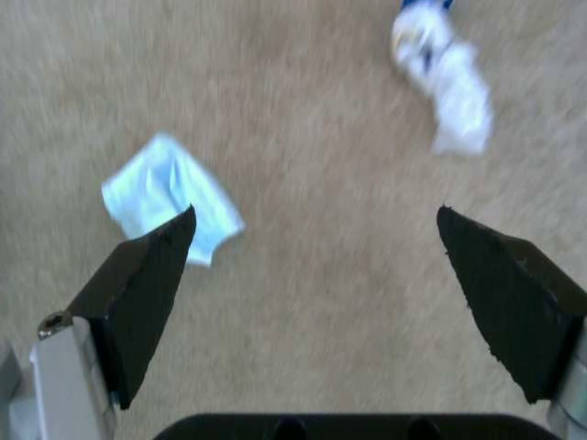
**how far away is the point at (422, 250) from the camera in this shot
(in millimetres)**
297 mm

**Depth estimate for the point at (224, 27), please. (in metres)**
0.340 m

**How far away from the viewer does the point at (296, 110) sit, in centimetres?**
32.3 cm

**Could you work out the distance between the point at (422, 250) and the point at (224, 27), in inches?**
11.4 in

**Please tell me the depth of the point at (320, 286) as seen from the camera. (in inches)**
11.4 in

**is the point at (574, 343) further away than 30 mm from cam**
yep

